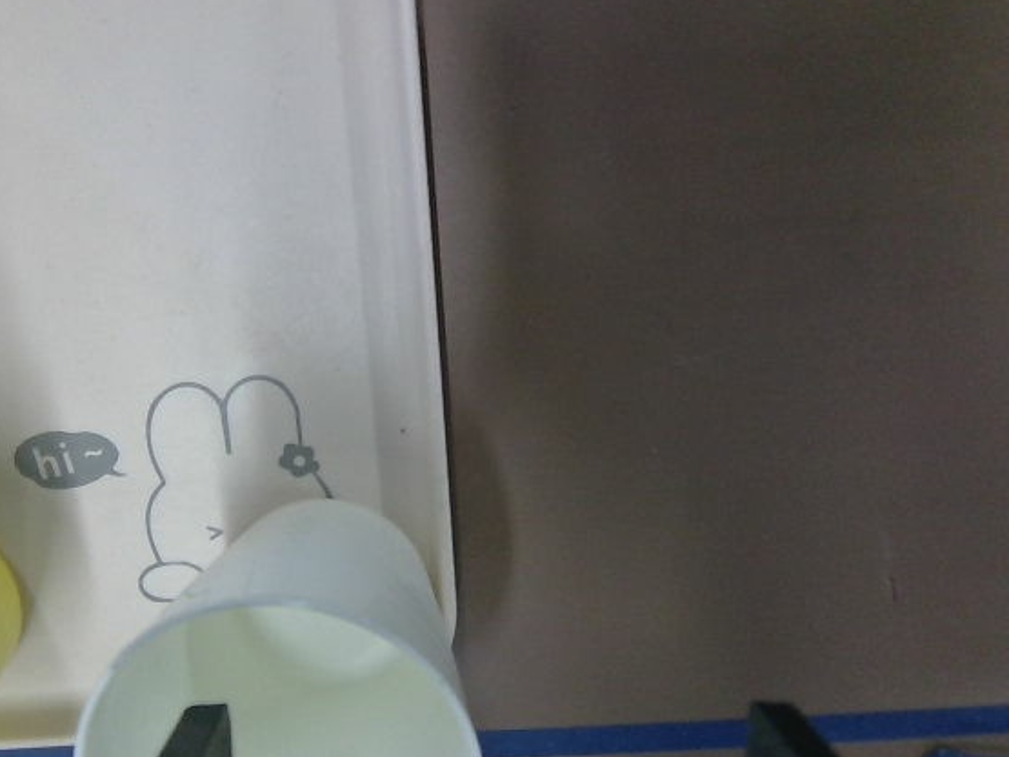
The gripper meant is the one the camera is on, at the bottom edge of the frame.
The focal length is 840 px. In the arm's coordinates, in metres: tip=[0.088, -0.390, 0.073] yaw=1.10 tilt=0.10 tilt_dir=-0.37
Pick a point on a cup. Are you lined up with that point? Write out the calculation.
Cup: pixel (311, 628)
Where the gripper would land: (474, 560)
Offset right in the image ≈ -0.047 m
Offset up in the image ≈ -0.020 m
Image right, in the arm's axes = (cos(yaw), sin(yaw)) = (cos(1.10), sin(1.10)) = (0.454, 0.891)
Image up, in the arm's axes = (-sin(yaw), cos(yaw)) = (-0.891, 0.454)
Move = offset right * image right + offset up * image up = -0.047 * (0.454, 0.891) + (-0.020) * (-0.891, 0.454) = (-0.004, -0.051) m
Target = tip + move = (0.088, -0.390) + (-0.004, -0.051) = (0.084, -0.441) m
Length of the move = sqrt((-0.004)^2 + (-0.051)^2) = 0.051 m
Lined up (within 0.02 m)? 0.051 >= 0.02, so no
